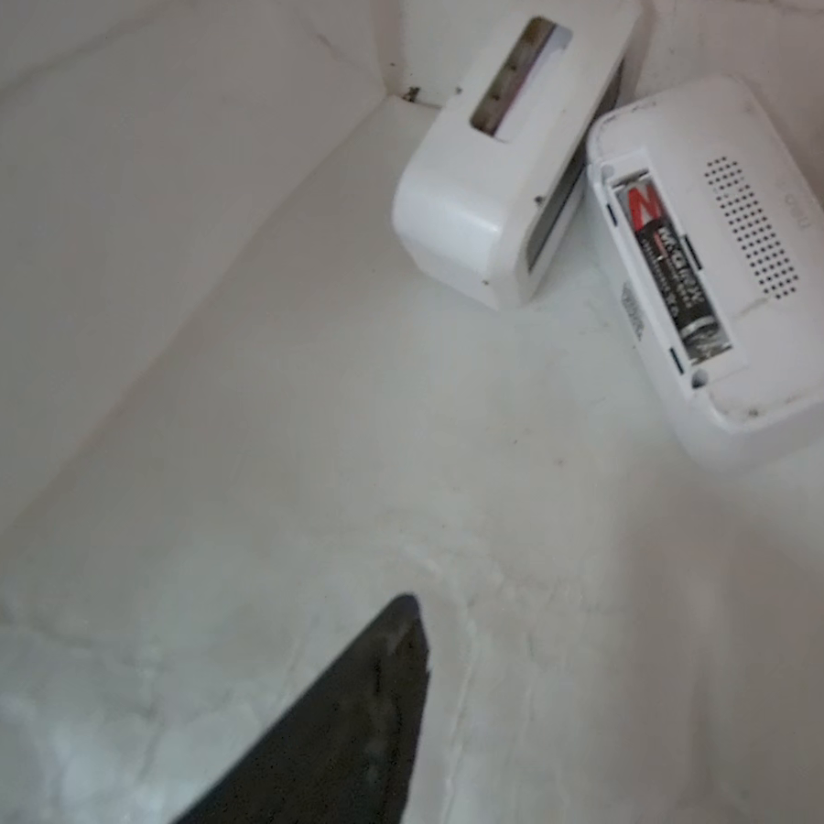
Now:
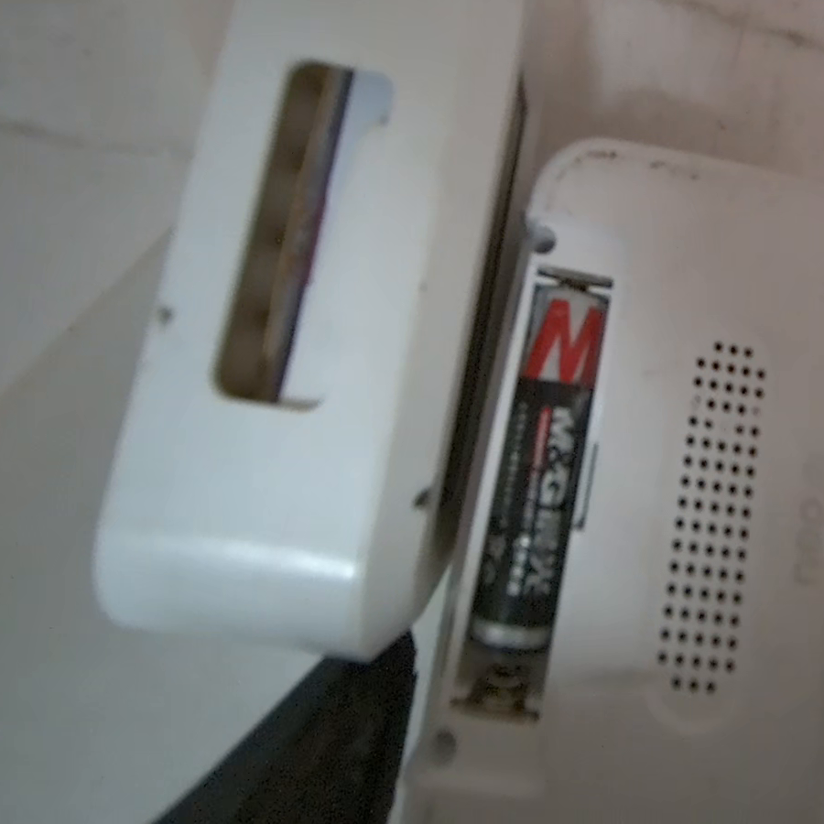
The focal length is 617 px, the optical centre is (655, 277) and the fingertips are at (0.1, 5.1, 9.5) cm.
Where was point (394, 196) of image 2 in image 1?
[560, 75]
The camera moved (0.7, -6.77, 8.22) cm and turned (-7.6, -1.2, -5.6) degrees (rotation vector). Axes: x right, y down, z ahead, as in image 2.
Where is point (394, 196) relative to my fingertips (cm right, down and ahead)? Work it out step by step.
Same point in image 1: (560, 75)
Lens distortion: small, but non-square pixels can throw off triangulation
Depth ~ 7.5 cm
Right of the camera = (x - centre x) * depth / focal length = (394 - 655) * 7.5 / 617 = -3.2 cm
Down from the camera = (y - centre y) * depth / focal length = (196 - 277) * 7.5 / 617 = -1.0 cm
From the fingertips = (right, down, depth) - fingertips = (-3.2, -1.0, 7.5) - (0.1, 5.1, 9.5) = (-3.3, -6.1, -2.0) cm
Between the fingers? no
